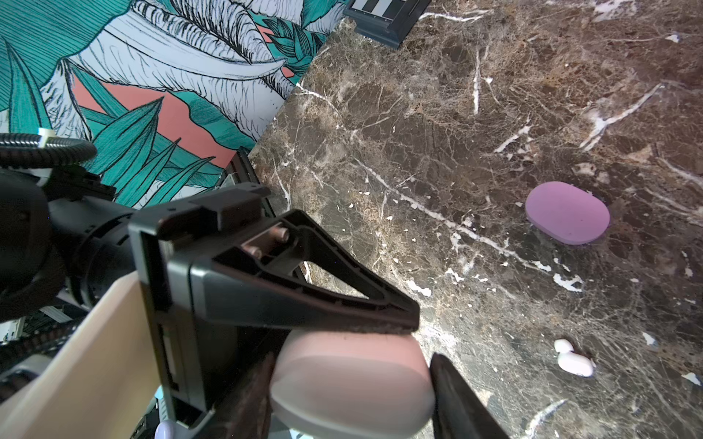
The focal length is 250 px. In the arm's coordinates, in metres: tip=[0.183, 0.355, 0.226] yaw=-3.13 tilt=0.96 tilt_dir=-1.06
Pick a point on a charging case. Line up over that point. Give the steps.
Charging case: pixel (350, 379)
Where the gripper would land: (346, 369)
Offset right in the picture: about 0.007 m
Offset up in the picture: about -0.002 m
Picture right, in the arm's axes = (cos(yaw), sin(yaw)) = (cos(-3.13), sin(-3.13)) = (-1.000, -0.012)
Picture up, in the arm's axes = (-sin(yaw), cos(yaw)) = (0.012, -1.000)
Move = offset right * picture right + offset up * picture up = 0.007 * (-1.000, -0.012) + (-0.002) * (0.012, -1.000) = (-0.007, 0.002) m
Target = tip + move = (0.183, 0.355) + (-0.007, 0.002) = (0.176, 0.357) m
Length of the move = sqrt((-0.007)^2 + 0.002^2) = 0.007 m
Lined up before the move (within 0.02 m)? 0.007 < 0.02, so yes
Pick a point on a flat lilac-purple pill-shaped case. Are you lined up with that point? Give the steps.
Flat lilac-purple pill-shaped case: pixel (566, 217)
Where the gripper would land: (346, 369)
Offset right in the picture: about 0.107 m
Offset up in the picture: about 0.095 m
Picture right, in the arm's axes = (cos(yaw), sin(yaw)) = (cos(-3.13), sin(-3.13)) = (-1.000, -0.012)
Picture up, in the arm's axes = (-sin(yaw), cos(yaw)) = (0.012, -1.000)
Move = offset right * picture right + offset up * picture up = 0.107 * (-1.000, -0.012) + 0.095 * (0.012, -1.000) = (-0.106, -0.096) m
Target = tip + move = (0.183, 0.355) + (-0.106, -0.096) = (0.077, 0.259) m
Length of the move = sqrt((-0.106)^2 + (-0.096)^2) = 0.143 m
Lined up (within 0.02 m)? 0.143 >= 0.02, so no
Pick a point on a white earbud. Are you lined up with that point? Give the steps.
White earbud: pixel (574, 361)
Where the gripper would land: (346, 369)
Offset right in the picture: about 0.089 m
Offset up in the picture: about -0.014 m (as if seen from straight overhead; perspective puts the point's pixel above the landing spot)
Picture right, in the arm's axes = (cos(yaw), sin(yaw)) = (cos(-3.13), sin(-3.13)) = (-1.000, -0.012)
Picture up, in the arm's axes = (-sin(yaw), cos(yaw)) = (0.012, -1.000)
Move = offset right * picture right + offset up * picture up = 0.089 * (-1.000, -0.012) + (-0.014) * (0.012, -1.000) = (-0.089, 0.013) m
Target = tip + move = (0.183, 0.355) + (-0.089, 0.013) = (0.094, 0.368) m
Length of the move = sqrt((-0.089)^2 + 0.013^2) = 0.090 m
Lined up (within 0.02 m)? 0.090 >= 0.02, so no
